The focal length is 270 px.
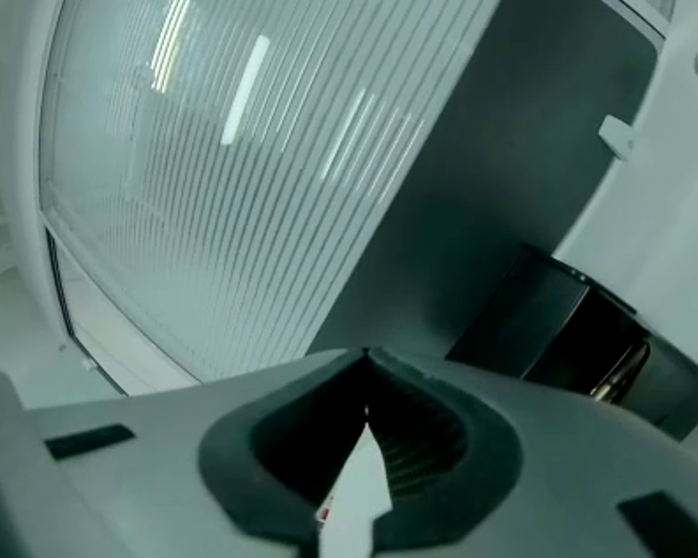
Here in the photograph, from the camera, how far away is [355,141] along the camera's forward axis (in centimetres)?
35.5

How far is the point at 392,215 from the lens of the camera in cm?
35.6

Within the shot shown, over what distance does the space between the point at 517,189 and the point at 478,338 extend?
0.20m

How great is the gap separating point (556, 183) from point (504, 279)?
145 mm

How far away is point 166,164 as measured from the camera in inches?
18.96

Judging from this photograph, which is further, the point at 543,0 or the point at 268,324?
the point at 268,324

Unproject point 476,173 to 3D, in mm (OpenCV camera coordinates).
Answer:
(165, -131, 299)

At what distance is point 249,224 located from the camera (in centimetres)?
47.9

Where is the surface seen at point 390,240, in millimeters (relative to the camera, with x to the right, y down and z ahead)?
(59, -54, 374)

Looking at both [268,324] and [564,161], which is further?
[268,324]

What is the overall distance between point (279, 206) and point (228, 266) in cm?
19.5

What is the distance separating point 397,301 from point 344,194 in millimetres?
188

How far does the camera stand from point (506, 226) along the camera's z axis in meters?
0.32

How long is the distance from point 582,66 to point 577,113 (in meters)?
0.07

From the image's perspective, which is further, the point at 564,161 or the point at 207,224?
the point at 207,224

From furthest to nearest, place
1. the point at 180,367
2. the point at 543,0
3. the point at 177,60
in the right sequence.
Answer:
the point at 180,367
the point at 177,60
the point at 543,0

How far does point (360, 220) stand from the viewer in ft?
1.35

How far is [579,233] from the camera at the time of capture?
0.944ft

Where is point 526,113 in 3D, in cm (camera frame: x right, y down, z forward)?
(22.1, -19.6, 24.5)

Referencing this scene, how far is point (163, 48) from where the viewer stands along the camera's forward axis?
1.190ft

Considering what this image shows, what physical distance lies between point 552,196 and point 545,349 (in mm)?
209

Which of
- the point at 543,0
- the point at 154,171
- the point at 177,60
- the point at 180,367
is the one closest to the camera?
the point at 543,0

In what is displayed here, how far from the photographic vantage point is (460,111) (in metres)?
0.27
